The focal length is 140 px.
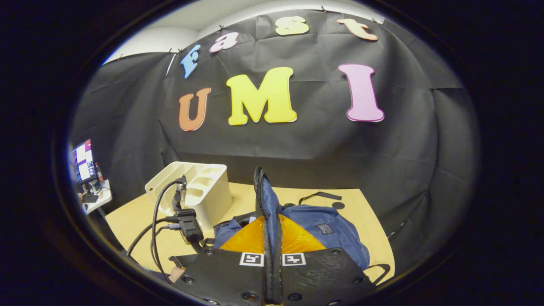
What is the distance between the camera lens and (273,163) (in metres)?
0.669

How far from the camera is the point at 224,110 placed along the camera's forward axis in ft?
2.344

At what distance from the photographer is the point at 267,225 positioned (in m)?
0.112

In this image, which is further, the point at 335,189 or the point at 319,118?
the point at 335,189

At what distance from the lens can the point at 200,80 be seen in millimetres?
747

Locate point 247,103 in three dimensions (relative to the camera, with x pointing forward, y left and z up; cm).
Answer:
(66.2, 12.2, 28.6)

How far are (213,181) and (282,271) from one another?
1.406 feet

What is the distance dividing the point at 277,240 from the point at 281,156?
56.3 cm

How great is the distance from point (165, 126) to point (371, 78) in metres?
1.402

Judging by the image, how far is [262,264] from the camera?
53 millimetres

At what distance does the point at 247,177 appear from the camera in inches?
29.36

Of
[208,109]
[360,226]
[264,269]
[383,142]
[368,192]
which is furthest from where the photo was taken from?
[208,109]

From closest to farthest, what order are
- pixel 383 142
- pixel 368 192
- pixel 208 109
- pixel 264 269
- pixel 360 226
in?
pixel 264 269, pixel 360 226, pixel 383 142, pixel 368 192, pixel 208 109

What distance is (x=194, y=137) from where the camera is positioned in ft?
2.681

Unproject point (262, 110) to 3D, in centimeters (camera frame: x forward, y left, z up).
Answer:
(64.3, 4.5, 22.8)

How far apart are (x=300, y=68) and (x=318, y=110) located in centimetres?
25.0

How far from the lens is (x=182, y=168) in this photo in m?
0.569

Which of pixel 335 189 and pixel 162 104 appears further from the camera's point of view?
pixel 162 104

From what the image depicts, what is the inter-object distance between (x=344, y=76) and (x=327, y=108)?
7.66 inches

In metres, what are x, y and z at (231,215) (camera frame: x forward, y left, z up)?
(0.474, 0.157, -0.269)

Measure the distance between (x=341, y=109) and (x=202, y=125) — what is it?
76.4cm

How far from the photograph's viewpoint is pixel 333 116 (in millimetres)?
524

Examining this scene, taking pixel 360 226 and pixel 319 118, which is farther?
pixel 319 118
